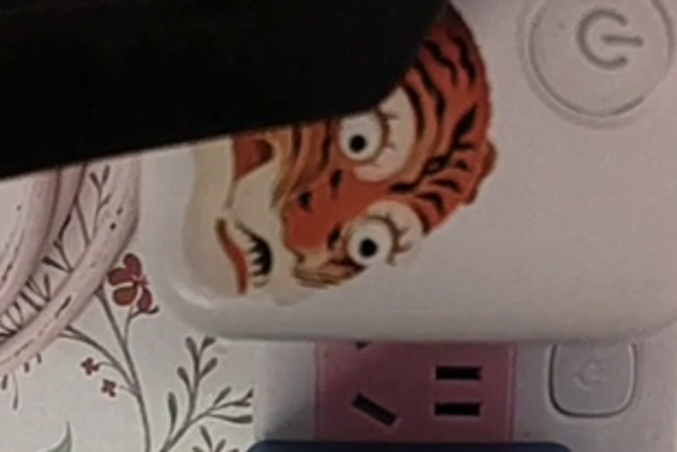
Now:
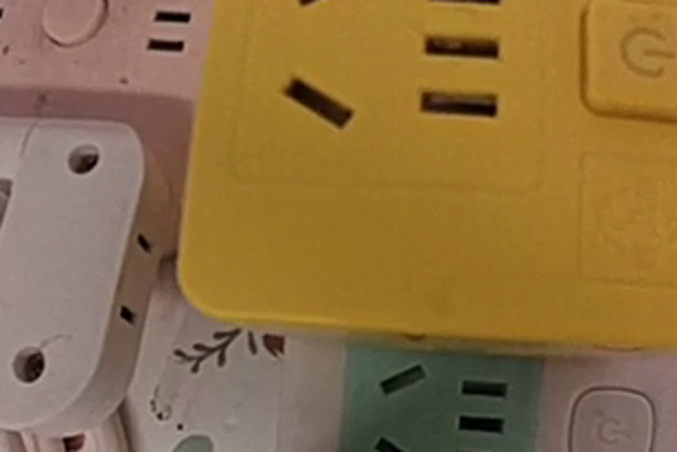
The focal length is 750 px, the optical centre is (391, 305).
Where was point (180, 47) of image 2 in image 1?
out of view
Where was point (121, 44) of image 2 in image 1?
out of view
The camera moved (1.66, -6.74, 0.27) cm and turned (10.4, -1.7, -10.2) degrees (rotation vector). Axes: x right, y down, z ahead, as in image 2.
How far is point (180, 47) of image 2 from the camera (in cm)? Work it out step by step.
Same point in image 1: out of view, so can't triangulate
Estimated depth ~ 13.8 cm
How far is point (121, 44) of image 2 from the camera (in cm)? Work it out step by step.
Same point in image 1: out of view, so can't triangulate
Estimated depth ~ 13.7 cm
